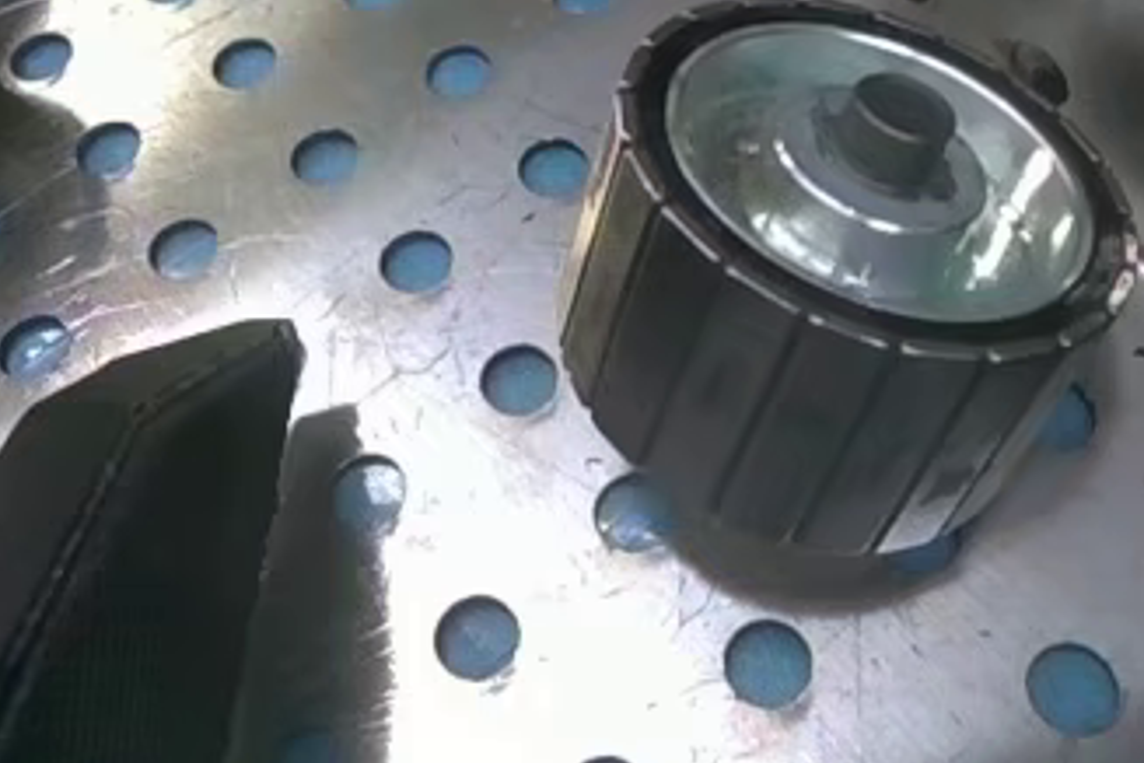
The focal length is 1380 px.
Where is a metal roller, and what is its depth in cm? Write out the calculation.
Pixel: (855, 253)
Opposite edges: (584, 206), (1074, 352)
Size in the image = sqrt((1074 - 584)**2 + (352 - 206)**2) = 511 px
True size ~ 3.6 cm
Distance from the camera = focal length * true size / size in the image = 1380 * 3.6 / 511 = 9.7 cm
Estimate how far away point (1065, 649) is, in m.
0.102
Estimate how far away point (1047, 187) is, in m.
0.103
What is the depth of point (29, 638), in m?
0.063
